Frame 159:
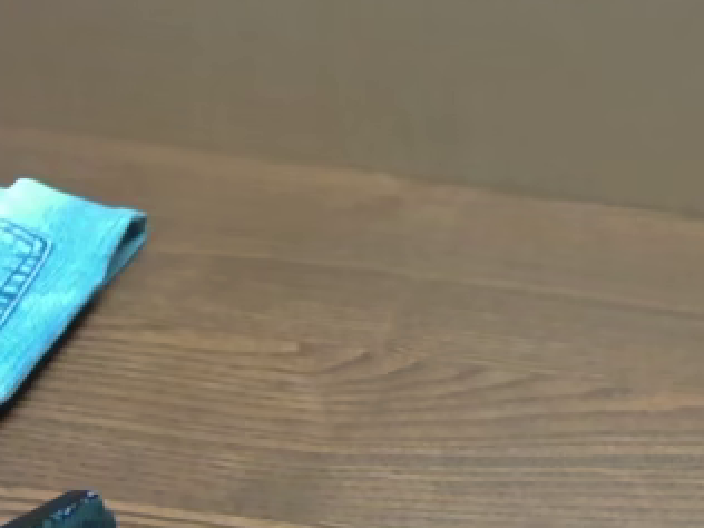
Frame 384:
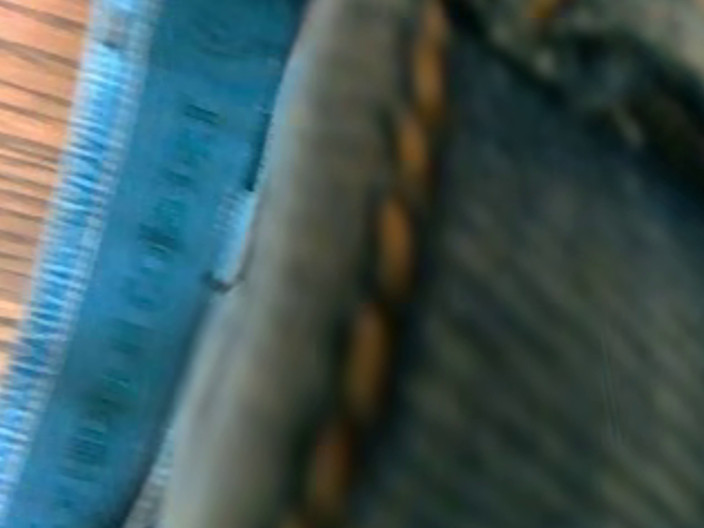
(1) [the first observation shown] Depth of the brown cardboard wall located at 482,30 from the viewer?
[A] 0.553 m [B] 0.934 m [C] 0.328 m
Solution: [A] 0.553 m
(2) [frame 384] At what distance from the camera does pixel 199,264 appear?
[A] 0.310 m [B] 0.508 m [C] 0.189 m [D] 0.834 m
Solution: [C] 0.189 m
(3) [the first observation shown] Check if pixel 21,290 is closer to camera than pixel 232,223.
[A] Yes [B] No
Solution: [A] Yes
